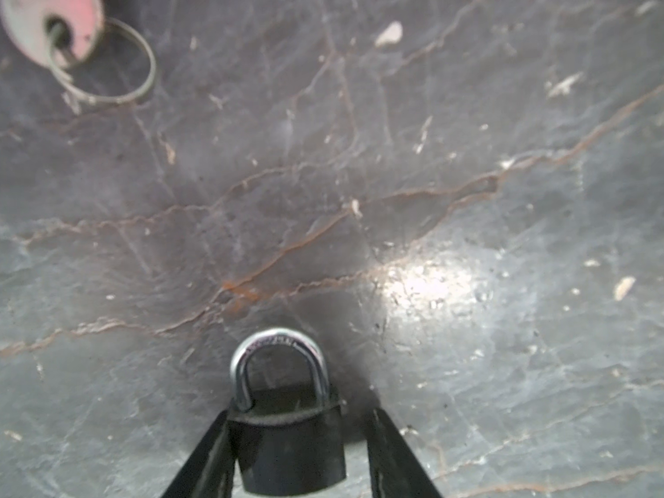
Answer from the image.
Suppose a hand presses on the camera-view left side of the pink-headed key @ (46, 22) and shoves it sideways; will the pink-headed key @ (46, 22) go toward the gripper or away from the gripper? Toward the gripper
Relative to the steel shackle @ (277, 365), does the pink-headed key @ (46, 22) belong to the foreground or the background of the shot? The foreground
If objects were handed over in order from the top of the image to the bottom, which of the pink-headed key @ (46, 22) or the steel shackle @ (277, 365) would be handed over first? The pink-headed key
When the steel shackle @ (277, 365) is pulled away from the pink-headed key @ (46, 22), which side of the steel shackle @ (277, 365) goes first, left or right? Right
